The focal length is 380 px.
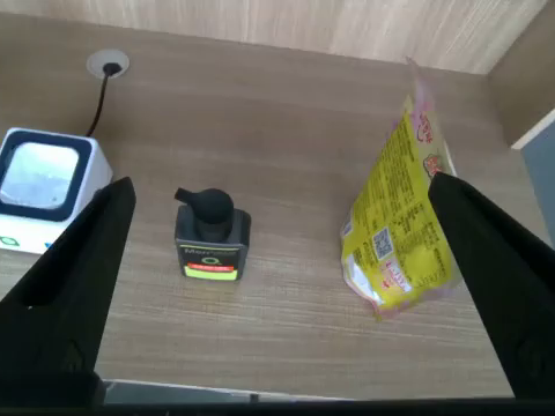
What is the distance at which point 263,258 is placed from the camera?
415mm

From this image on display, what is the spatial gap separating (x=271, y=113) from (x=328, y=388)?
0.335 m

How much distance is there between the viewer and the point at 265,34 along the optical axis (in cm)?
53.9

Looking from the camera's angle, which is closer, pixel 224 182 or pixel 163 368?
pixel 163 368

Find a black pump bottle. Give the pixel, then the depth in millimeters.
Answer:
[211, 236], 296 millimeters

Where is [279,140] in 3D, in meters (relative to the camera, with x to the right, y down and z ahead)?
(0.001, -0.087, 0.484)

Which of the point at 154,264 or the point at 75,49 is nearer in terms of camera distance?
the point at 154,264

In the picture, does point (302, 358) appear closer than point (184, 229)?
No

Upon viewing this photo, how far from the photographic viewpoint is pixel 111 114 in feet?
1.519

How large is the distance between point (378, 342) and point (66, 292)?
37.6 centimetres

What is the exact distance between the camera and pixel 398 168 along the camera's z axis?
30.3cm

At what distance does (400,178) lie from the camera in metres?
0.302

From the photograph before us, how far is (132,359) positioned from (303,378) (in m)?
0.167

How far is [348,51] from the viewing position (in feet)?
1.844

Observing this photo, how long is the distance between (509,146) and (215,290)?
446mm

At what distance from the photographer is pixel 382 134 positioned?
51.3 centimetres

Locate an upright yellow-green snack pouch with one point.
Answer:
(398, 225)

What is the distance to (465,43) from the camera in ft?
1.774

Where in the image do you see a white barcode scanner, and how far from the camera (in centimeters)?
(30,190), 34.0 centimeters

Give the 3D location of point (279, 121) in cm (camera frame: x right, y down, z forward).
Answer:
(0.1, -11.4, 49.6)
